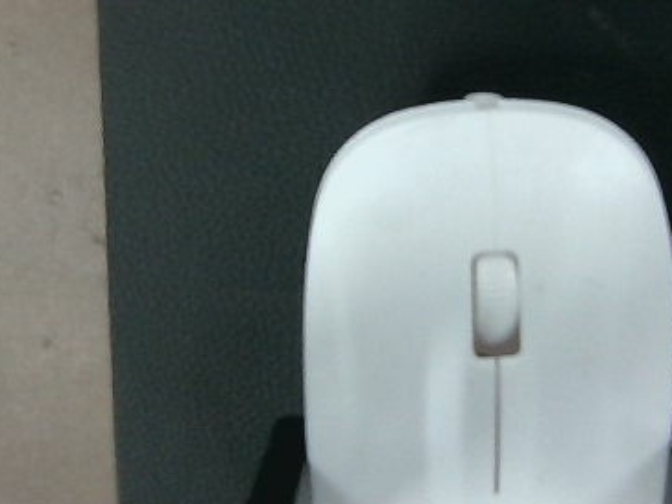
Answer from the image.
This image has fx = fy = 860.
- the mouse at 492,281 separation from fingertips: 0.049m.
